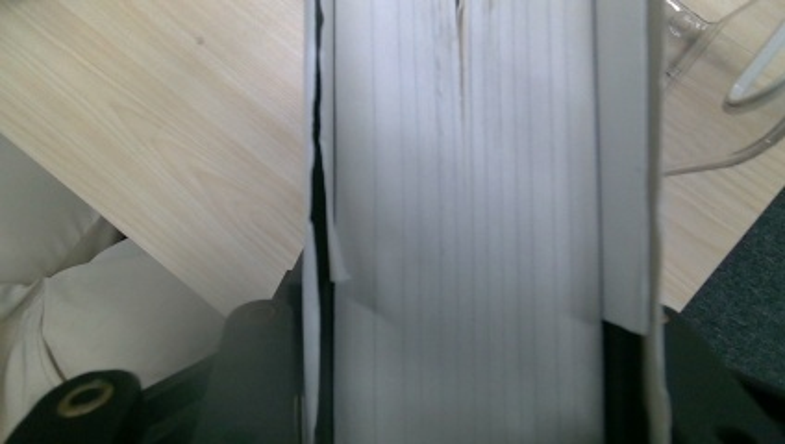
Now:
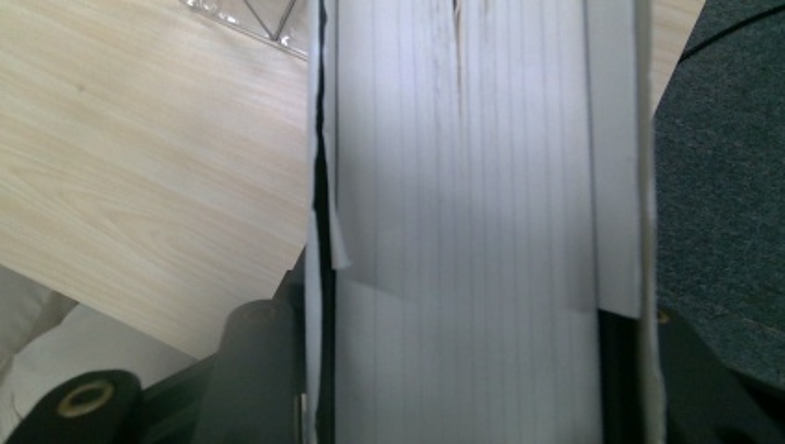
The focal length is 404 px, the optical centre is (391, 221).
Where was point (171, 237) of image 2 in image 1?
[253, 212]
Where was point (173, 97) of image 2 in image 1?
[290, 74]
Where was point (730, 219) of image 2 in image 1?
[739, 308]
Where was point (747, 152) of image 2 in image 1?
[772, 248]
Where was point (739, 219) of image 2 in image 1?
[748, 310]
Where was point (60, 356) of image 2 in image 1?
[95, 292]
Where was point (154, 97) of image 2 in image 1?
[271, 69]
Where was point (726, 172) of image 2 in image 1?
[747, 262]
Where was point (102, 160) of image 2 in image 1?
[203, 117]
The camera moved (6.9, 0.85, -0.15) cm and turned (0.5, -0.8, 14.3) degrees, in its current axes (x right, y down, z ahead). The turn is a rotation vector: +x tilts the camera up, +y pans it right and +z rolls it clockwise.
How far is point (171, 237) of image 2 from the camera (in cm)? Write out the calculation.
Match in image 1: (253, 212)
Lens distortion: small
Corrected for the turn = (253, 212) rotated by (-0.5, 0.8, -14.3) degrees = (262, 249)
Shift in x = 262 - 171 = 91 px
Pixels from centre = 262 - 391 = -129 px
Depth = (focal length * move right - pixels from centre * move ahead) / shift = (404 * 6.9 - (-129) * (-0.15)) / 91 = (2787.6 - 19.35) / 91 = 2768.25 / 91 = 30.4 cm
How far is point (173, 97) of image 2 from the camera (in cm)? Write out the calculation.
Match in image 1: (290, 74)
Lens distortion: small
Corrected for the turn = (290, 74) rotated by (-0.5, 0.8, -14.3) degrees = (264, 107)
Shift in x = 264 - 173 = 91 px
Pixels from centre = 264 - 391 = -127 px
Depth = (focal length * move right - pixels from centre * move ahead) / shift = (404 * 6.9 - (-127) * (-0.15)) / 91 = (2787.6 - 19.05) / 91 = 2768.55 / 91 = 30.4 cm
